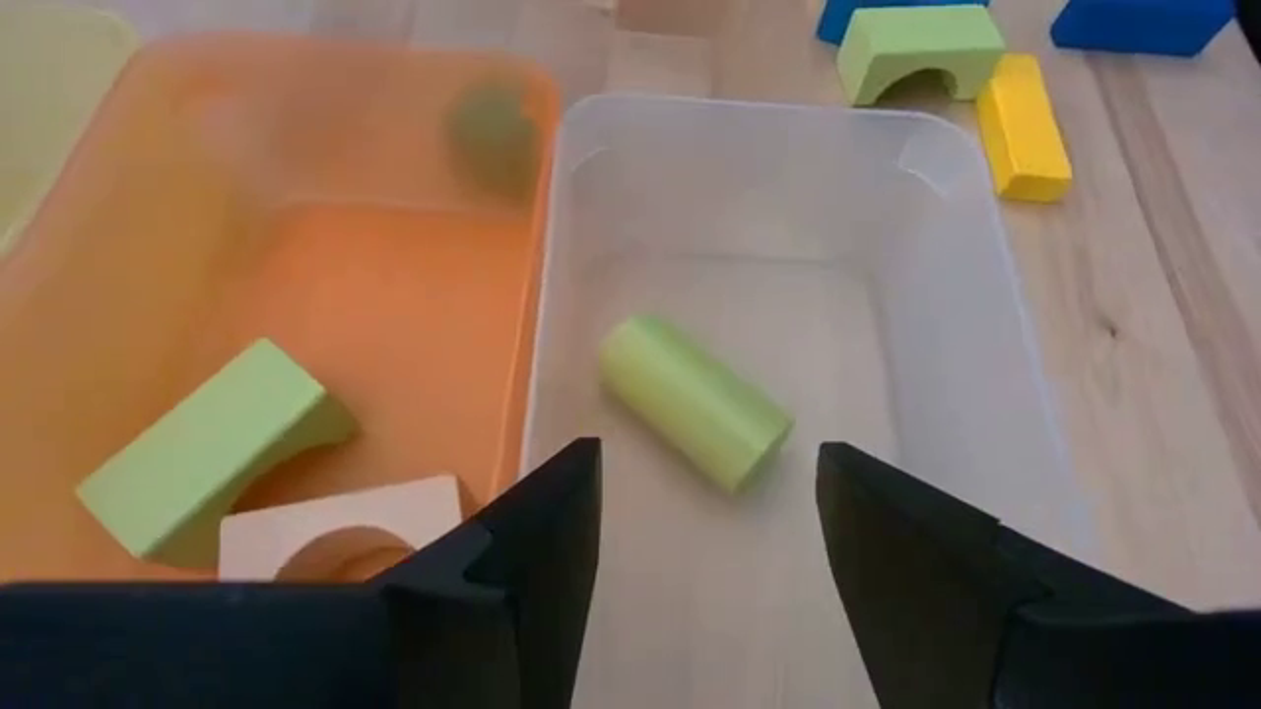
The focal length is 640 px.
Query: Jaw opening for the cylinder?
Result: Approximately 3.1 cm.
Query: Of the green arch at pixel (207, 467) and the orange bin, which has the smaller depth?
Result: The green arch.
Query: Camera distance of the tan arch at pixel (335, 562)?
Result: Approximately 17.9 cm.
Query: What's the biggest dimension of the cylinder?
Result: Approximately 6.3 cm.
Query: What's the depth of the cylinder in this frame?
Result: Approximately 19.4 cm.
